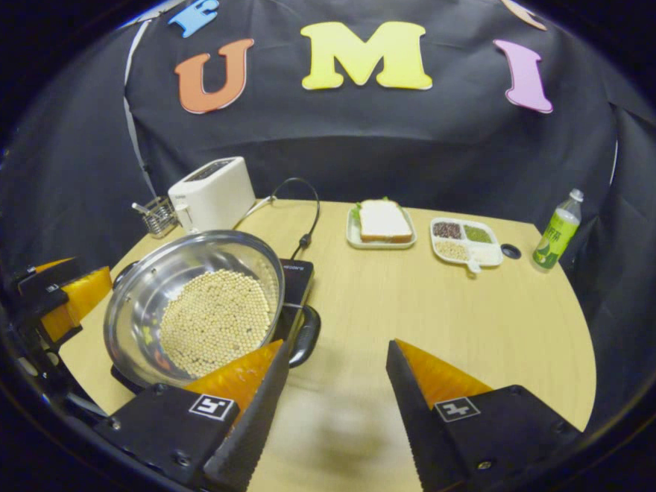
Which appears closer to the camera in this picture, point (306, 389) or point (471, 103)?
point (306, 389)

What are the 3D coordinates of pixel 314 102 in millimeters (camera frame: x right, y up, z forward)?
(-41, 450, 552)

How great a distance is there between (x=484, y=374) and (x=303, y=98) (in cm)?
79.0

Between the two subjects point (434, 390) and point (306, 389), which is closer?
point (434, 390)

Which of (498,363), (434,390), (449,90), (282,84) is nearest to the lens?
(434,390)

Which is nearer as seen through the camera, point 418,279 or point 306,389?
point 306,389

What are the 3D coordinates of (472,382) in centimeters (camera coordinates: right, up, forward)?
(6.7, -7.2, 7.9)

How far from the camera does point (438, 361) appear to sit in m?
0.105

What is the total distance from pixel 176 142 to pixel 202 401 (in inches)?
35.56

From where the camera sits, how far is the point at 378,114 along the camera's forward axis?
551mm

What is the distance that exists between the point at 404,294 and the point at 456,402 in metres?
0.331

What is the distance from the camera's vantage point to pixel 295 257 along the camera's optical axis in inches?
18.94

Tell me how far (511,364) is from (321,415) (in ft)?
0.924

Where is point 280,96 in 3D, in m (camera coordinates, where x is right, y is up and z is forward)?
(-0.137, 0.476, 0.541)

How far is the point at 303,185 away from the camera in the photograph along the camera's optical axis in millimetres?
708

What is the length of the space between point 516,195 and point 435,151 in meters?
0.328

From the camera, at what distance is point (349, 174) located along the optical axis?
27.05 inches

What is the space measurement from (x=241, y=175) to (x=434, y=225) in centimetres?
49.7

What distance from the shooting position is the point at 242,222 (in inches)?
23.56

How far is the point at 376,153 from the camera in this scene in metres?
0.630

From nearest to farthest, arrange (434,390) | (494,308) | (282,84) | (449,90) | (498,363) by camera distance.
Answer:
(434,390) → (498,363) → (494,308) → (449,90) → (282,84)

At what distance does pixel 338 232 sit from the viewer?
53.4cm

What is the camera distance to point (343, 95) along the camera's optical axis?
0.530 meters
